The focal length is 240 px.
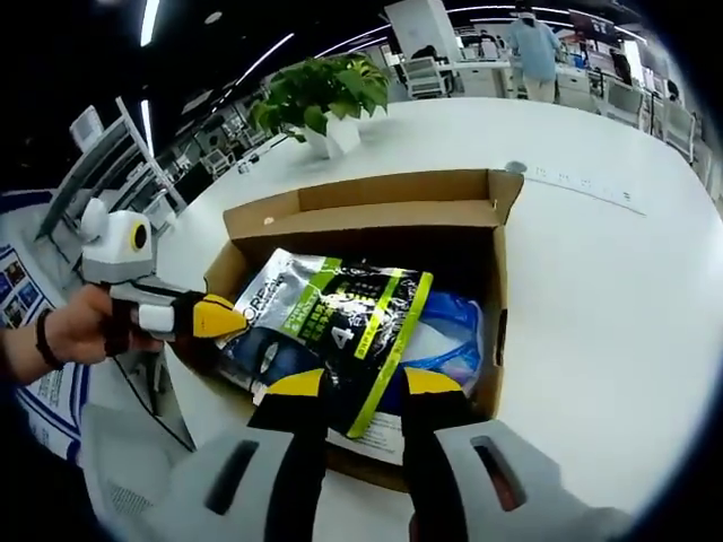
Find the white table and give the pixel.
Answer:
(610,271)

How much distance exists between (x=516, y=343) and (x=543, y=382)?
0.043m

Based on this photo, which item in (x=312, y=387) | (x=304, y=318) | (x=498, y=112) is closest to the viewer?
(x=312, y=387)

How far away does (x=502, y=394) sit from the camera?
14.2 centimetres

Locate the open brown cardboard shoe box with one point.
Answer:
(373,209)

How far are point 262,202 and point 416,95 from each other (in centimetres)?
312.1

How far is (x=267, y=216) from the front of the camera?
322 millimetres

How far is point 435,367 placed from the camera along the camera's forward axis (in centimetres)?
12.4

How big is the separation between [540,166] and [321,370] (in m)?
0.425

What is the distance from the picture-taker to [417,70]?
7.063 feet

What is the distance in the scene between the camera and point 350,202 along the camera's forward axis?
1.140 ft

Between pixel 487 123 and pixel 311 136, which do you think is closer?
pixel 487 123

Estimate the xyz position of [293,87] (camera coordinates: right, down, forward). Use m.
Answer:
(-0.152, -0.393, 0.396)

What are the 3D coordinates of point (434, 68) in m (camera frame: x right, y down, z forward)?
(0.873, -2.425, 2.048)

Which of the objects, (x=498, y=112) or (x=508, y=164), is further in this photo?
(x=498, y=112)

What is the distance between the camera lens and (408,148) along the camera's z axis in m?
0.473

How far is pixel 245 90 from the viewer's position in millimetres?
4328

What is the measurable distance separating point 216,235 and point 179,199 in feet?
5.391

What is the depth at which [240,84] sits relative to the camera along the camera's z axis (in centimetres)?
413.1
